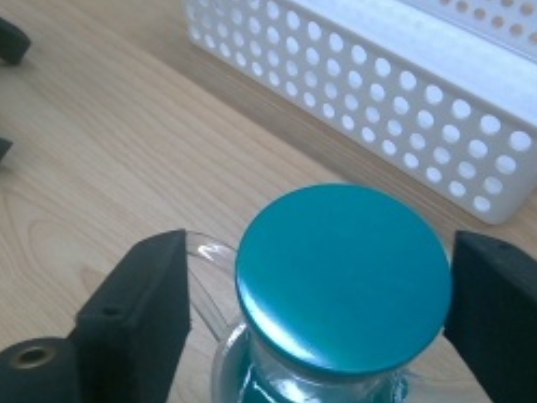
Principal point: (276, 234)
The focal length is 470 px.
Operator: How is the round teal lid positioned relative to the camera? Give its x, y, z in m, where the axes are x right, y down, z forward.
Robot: (0.014, 0.007, 0.094)
